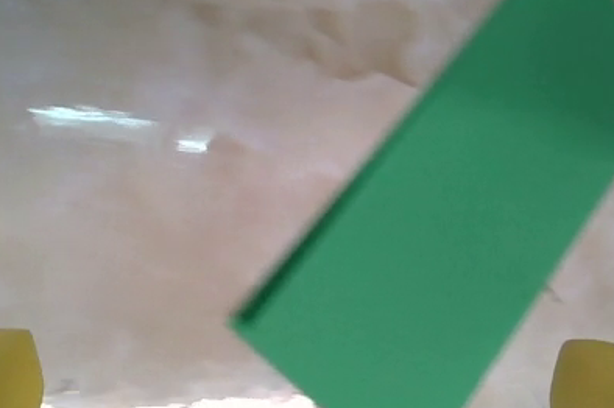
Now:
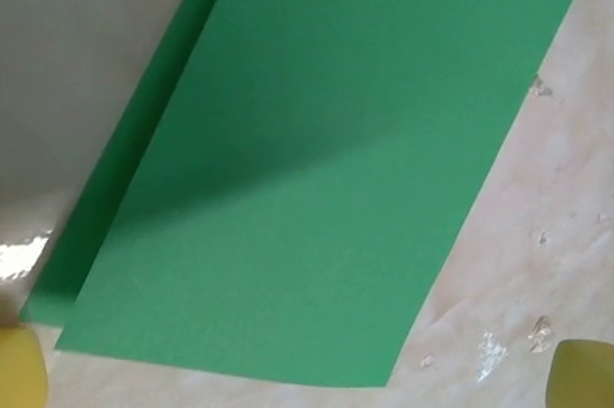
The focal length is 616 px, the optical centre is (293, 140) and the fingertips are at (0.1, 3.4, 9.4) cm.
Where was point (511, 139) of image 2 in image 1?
[529, 329]
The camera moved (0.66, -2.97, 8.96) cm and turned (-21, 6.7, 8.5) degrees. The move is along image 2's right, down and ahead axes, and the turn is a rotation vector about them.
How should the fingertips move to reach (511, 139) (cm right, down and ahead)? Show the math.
In image 1: (529, 329)
Lens distortion: small
With the camera's turn undone = (529, 329) rotated by (21, -6.7, -8.5) degrees = (450, 67)
Parallax in y = 67 - 139 = -72 px
Pixels from centre = 67 - 140 = -73 px
Depth = (focal length * move down - pixels from centre * move ahead) / parallax = (616 * (-2.97) - (-73) * 8.96) / (-72) = (-1829.52 - (-654.08)) / (-72) = -1175.44 / (-72) = 16.3 cm
Right of the camera = (x - centre x) * depth / focal length = (511 - 293) * 16.3 / 616 = 5.8 cm
Down from the camera = (y - centre y) * depth / focal length = (139 - 140) * 16.3 / 616 = 0.0 cm
Offset = (right, down, depth) - fingertips = (5.8, 0.0, 16.3) - (0.1, 3.4, 9.4) = (5.7, -3.4, 6.9) cm
Would the fingertips close on that exact spot? no
